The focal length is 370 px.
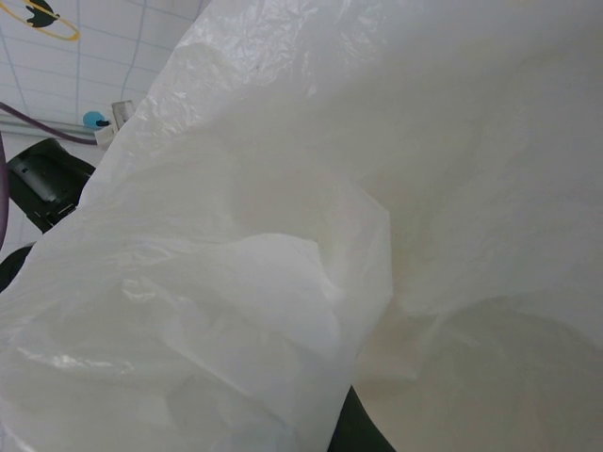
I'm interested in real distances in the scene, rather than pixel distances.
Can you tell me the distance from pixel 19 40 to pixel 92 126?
27.0 cm

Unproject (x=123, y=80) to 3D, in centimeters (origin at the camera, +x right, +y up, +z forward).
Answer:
(-33.4, 26.9, 67.3)

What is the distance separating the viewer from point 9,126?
74.2 centimetres

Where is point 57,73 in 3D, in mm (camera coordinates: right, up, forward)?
(-433, 267, 638)

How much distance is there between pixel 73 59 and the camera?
60.8 centimetres

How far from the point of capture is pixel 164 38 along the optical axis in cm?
57.9

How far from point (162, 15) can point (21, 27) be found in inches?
8.18

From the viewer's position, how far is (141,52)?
1.988ft

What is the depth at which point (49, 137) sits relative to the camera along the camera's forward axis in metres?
0.78

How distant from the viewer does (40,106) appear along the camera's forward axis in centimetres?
72.4

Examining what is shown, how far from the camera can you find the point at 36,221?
0.37 metres

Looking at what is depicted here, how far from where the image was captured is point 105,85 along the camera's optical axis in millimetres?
681

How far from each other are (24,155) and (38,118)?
1.699 feet

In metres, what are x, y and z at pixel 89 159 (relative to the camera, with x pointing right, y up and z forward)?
(-0.486, 0.151, 0.826)

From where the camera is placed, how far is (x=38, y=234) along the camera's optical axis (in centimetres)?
75.2
